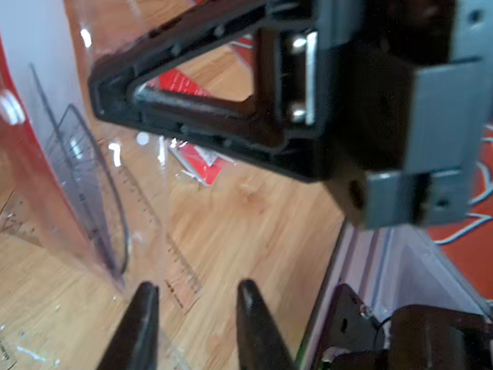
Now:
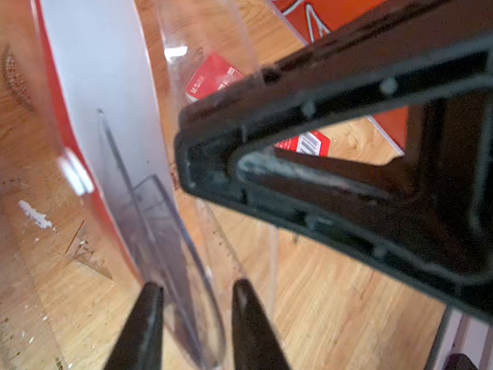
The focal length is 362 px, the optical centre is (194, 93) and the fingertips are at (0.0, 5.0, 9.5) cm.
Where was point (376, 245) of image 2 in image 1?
[225, 138]
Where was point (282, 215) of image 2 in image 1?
[167, 128]
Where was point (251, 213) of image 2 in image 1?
[145, 129]
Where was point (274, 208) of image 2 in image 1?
[161, 125]
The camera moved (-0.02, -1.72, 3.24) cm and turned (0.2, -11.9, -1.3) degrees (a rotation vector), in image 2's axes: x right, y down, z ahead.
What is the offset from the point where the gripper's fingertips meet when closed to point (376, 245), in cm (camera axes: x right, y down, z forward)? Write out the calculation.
In image 1: (225, 138)
Lens distortion: small
With the camera's turn undone = (225, 138) rotated by (-0.2, 11.9, 1.3) degrees = (302, 143)
Disparity in y = 143 - 245 = -102 px
Pixels from centre = 143 - 93 = 50 px
Depth = (focal length * move down - pixels from centre * move ahead) / disparity = (362 * (-1.72) - 50 * 3.24) / (-102) = (-622.64 - 162) / (-102) = -784.64 / (-102) = 7.7 cm
Right of the camera ≈ 3.9 cm
Down from the camera ≈ 3.0 cm
From the fingertips = (right, down, depth) - fingertips = (3.9, 3.0, 7.7) - (0.0, 5.0, 9.5) = (3.9, -2.0, -1.8) cm
Between the fingers? no
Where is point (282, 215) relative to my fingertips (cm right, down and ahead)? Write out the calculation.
In image 1: (167, 128)
Lens distortion: small
With the camera's turn undone = (167, 128) rotated by (-0.2, 11.9, 1.3) degrees = (242, 130)
Disparity in y = 130 - 215 = -85 px
Pixels from centre = 130 - 93 = 37 px
Depth = (focal length * move down - pixels from centre * move ahead) / disparity = (362 * (-1.72) - 37 * 3.24) / (-85) = (-622.64 - 119.88) / (-85) = -742.52 / (-85) = 8.7 cm
Right of the camera = (x - centre x) * depth / focal length = (282 - 194) * 8.7 / 362 = 2.1 cm
Down from the camera = (y - centre y) * depth / focal length = (215 - 93) * 8.7 / 362 = 2.9 cm
From the fingertips = (right, down, depth) - fingertips = (2.1, 2.9, 8.7) - (0.0, 5.0, 9.5) = (2.1, -2.1, -0.8) cm
Between the fingers? no
